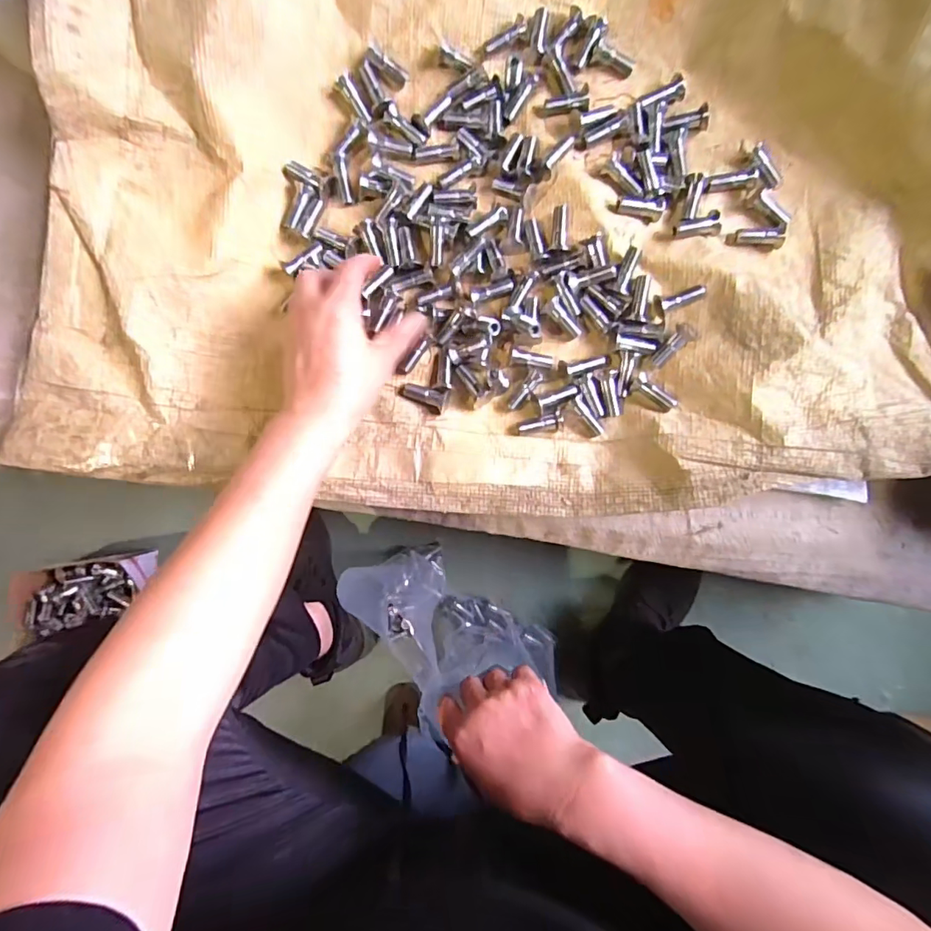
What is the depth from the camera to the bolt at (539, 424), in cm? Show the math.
Edge pixels: (516, 431), (563, 419)
Physical size across the view ≈ 3.8 cm
Apparent size = √((563 − 516)² + (431 − 419)²) = 49 px
Focal length ≈ 510 px
Distance = focal length × physical size / apparent size = 510 × 3.8 / 49 = 39.6 cm
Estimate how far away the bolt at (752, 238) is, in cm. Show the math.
Edge pixels: (726, 239), (786, 238)
Physical size across the view ≈ 4.8 cm
Apparent size = √((786 − 726)² + (239 − 238)²) = 60 px
Distance = focal length × physical size / apparent size = 510 × 4.8 / 60 = 40.8 cm
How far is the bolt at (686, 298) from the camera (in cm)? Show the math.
Edge pixels: (660, 307), (706, 289)
Physical size across the view ≈ 3.8 cm
Apparent size = √((706 − 660)² + (307 − 289)²) = 49 px
Distance = focal length × physical size / apparent size = 510 × 3.8 / 49 = 39.6 cm
